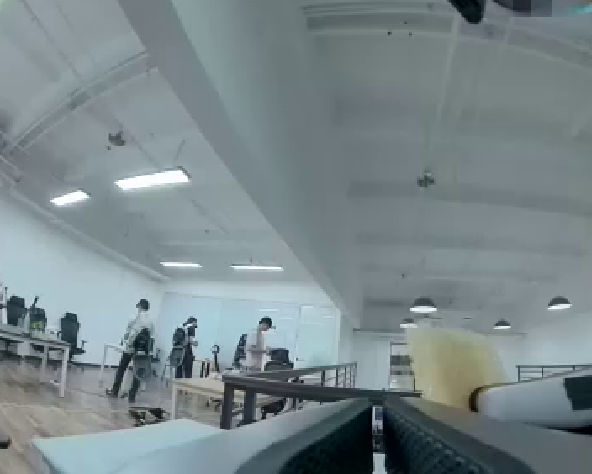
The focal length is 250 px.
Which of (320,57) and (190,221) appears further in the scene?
(190,221)

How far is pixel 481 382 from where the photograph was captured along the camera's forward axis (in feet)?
0.384

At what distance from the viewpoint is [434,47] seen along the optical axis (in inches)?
67.73

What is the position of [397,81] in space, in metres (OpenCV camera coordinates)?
(0.856, -1.512, 2.121)

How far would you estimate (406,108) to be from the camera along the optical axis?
2.330 metres

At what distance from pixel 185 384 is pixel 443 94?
365.5cm

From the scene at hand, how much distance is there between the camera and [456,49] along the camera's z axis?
5.364 ft

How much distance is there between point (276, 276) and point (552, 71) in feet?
19.465

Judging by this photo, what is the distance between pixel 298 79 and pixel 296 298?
15.430ft

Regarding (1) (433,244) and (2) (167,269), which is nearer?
(1) (433,244)

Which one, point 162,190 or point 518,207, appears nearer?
point 518,207

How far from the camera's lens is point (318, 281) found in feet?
10.999

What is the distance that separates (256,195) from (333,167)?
1.510 meters

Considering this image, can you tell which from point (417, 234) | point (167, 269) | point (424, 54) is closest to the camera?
point (424, 54)

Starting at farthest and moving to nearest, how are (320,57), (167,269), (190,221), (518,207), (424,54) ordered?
(167,269)
(190,221)
(518,207)
(320,57)
(424,54)

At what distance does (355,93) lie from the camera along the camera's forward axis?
2.372m

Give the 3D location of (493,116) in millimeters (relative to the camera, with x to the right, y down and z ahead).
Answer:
(1902, -1353, 2000)

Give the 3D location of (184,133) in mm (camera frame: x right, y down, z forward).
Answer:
(-1421, -1285, 3187)

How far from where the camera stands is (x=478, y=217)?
10.758 ft

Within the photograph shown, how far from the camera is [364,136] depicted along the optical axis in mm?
2792

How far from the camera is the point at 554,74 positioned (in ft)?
4.407

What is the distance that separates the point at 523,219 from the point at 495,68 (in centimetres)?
260.9

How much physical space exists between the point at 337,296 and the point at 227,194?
2373mm
